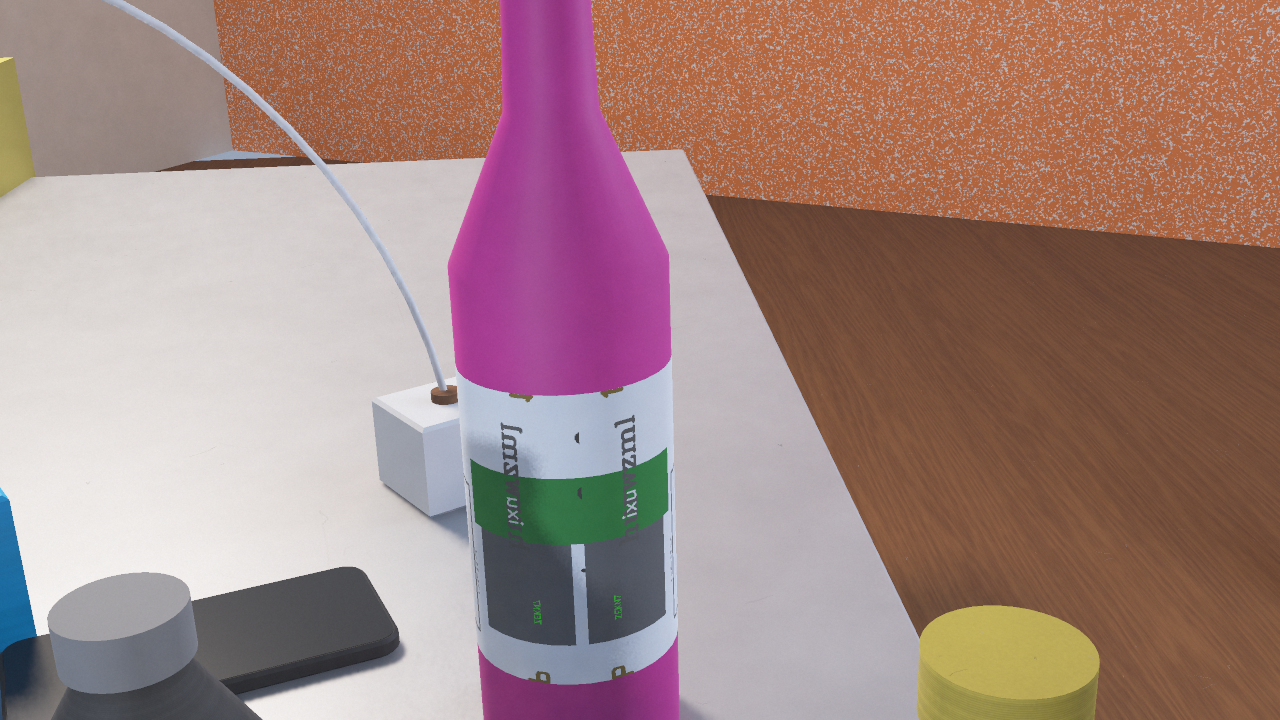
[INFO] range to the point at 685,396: 0.86 m
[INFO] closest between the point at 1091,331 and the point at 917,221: the point at 1091,331
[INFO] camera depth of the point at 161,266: 1.17 m
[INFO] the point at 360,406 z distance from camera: 0.86 m
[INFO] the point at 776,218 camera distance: 3.65 m
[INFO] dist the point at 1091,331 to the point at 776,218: 1.09 m
